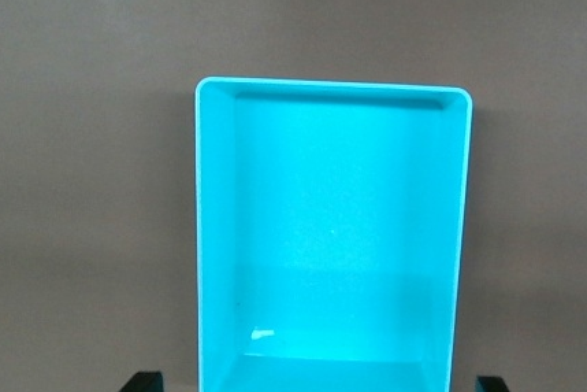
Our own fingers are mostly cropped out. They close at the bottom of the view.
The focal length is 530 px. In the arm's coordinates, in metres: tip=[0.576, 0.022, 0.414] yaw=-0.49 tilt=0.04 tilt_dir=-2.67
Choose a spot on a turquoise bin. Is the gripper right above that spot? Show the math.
Turquoise bin: pixel (333, 181)
Where the gripper would land: (354, 192)
Gap right in the picture: about -0.023 m
Gap up in the picture: about 0.013 m
Picture right, in the arm's axes = (cos(yaw), sin(yaw)) = (cos(-0.49), sin(-0.49)) = (0.882, -0.471)
Picture up, in the arm's axes = (-sin(yaw), cos(yaw)) = (0.471, 0.882)
Move = gap right * picture right + gap up * picture up = -0.023 * (0.882, -0.471) + 0.013 * (0.471, 0.882) = (-0.014, 0.022) m
Goal = tip + move = (0.576, 0.022) + (-0.014, 0.022) = (0.562, 0.044) m
Length of the move = sqrt((-0.014)^2 + 0.022^2) = 0.026 m
Lined up (within 0.02 m)? 0.026 >= 0.02, so no
